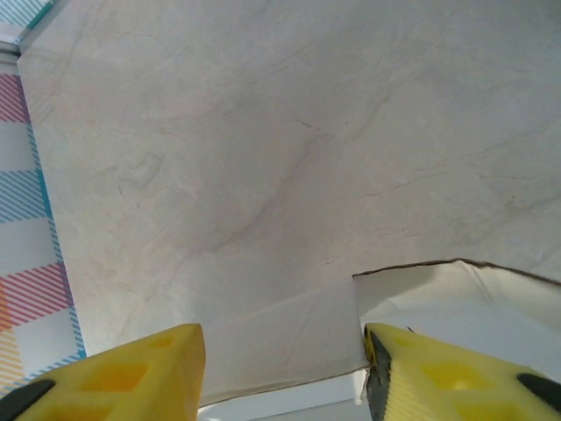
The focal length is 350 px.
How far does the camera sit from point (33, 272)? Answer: The camera is 60.1 cm from point (33, 272).
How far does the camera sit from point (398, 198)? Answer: The camera is 24.8 cm from point (398, 198).
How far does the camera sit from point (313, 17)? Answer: The camera is 26.4 cm from point (313, 17).
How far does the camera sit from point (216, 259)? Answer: The camera is 36.8 cm from point (216, 259).
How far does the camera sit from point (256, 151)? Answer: The camera is 31.5 cm from point (256, 151).
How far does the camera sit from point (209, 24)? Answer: The camera is 32.3 cm from point (209, 24).
